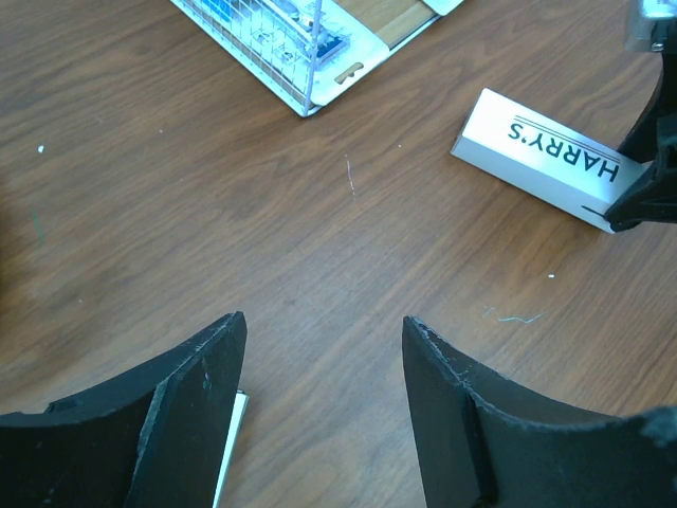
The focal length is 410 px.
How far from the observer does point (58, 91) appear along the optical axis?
33.3 centimetres

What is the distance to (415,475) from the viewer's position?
282 millimetres

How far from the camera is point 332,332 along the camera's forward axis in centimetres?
30.5

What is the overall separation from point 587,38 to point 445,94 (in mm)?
215

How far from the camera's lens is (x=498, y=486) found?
61 mm

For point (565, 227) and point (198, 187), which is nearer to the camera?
point (198, 187)

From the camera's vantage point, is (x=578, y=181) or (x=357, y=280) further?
(x=578, y=181)

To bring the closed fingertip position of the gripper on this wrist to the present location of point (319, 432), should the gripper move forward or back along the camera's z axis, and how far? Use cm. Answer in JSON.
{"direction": "forward", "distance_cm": 13.2}

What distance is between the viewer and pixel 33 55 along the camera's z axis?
1.115 feet

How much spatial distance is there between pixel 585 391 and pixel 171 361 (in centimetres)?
33.5

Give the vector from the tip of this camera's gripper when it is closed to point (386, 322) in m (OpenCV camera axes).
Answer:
(0.040, 0.025, 0.167)

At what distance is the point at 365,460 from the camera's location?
27.9cm

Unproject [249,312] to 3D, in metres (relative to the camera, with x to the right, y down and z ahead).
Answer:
(-0.070, 0.040, 0.300)

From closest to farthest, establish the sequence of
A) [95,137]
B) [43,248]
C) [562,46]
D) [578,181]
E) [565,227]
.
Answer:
[43,248] < [95,137] < [578,181] < [565,227] < [562,46]

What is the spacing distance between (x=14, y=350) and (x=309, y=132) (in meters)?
0.268

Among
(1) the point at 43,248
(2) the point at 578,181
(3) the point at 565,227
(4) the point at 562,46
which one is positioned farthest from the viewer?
(4) the point at 562,46

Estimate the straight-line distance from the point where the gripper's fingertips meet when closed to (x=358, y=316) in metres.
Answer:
0.167

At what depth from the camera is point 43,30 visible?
34.9 centimetres

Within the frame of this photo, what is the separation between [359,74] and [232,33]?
118mm

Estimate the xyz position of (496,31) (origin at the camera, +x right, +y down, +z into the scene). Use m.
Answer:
(0.167, -0.249, 0.449)

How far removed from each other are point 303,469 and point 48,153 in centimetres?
30.0

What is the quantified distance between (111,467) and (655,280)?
0.446 metres

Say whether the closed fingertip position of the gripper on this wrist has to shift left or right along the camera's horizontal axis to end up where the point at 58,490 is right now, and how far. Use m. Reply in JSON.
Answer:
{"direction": "left", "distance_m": 0.030}

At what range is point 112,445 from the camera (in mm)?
62

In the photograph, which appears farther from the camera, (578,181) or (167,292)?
(578,181)

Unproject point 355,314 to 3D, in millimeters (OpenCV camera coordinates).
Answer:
(8, 44, 313)

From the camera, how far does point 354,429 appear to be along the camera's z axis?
0.935 feet
